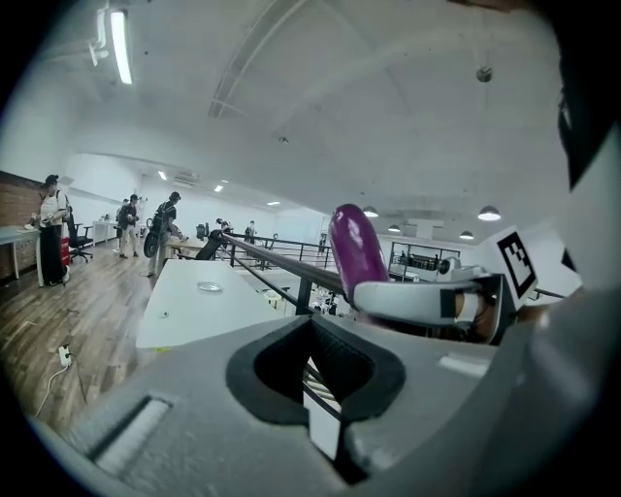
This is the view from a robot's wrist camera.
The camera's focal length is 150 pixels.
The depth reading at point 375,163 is 3.23 meters.
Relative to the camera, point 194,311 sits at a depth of 0.52 meters.
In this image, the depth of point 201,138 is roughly 2.07 meters.
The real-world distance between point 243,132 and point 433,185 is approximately 5.21 meters.
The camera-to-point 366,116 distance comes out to 2.00 meters.
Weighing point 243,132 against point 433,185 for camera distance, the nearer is point 243,132.
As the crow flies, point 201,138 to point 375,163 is 3.94 meters.
